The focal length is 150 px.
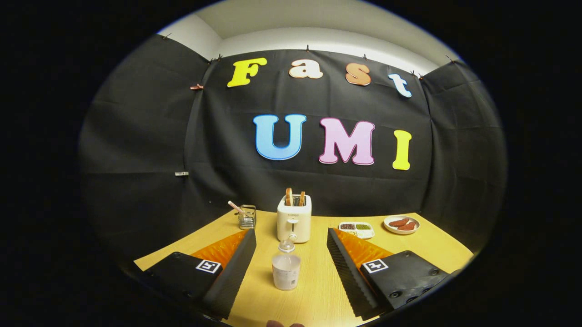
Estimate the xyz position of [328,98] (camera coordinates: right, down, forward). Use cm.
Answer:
(19.9, -50.3, 80.4)

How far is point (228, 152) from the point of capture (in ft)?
2.642

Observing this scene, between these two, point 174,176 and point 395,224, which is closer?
point 395,224

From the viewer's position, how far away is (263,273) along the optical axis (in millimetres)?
300

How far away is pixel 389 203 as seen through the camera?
830 mm

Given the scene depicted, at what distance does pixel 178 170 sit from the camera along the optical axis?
745 millimetres

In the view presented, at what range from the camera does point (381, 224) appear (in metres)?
0.595

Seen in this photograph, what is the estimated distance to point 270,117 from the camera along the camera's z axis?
2.654ft

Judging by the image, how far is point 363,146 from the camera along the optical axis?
0.811 m

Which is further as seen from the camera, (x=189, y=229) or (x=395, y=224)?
(x=189, y=229)

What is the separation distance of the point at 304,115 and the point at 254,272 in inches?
34.00

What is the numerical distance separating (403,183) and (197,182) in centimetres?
137.9

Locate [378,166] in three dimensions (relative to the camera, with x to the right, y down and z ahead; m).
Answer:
(0.513, -0.022, 0.819)

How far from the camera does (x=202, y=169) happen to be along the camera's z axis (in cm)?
82.7

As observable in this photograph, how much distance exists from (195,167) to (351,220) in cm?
100.1

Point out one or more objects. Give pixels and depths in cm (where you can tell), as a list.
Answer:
- small clear glass cup (247, 217)
- cream-coloured two-slot toaster (294, 220): 44.6 cm
- round white plate (401, 225): 51.9 cm
- light wooden tabletop (318, 290)
- white divided dish (357, 229): 55.4 cm
- small clear plastic bottle (286, 268)

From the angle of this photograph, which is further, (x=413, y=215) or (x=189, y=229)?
(x=189, y=229)

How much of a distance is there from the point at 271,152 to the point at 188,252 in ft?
2.257
